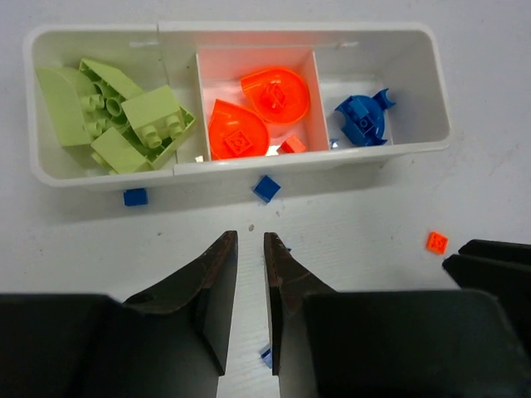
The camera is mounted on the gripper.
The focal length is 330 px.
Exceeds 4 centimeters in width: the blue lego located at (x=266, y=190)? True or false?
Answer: False
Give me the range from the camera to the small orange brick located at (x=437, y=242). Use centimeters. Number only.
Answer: 29.0
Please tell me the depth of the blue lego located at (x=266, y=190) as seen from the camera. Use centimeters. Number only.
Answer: 26.1
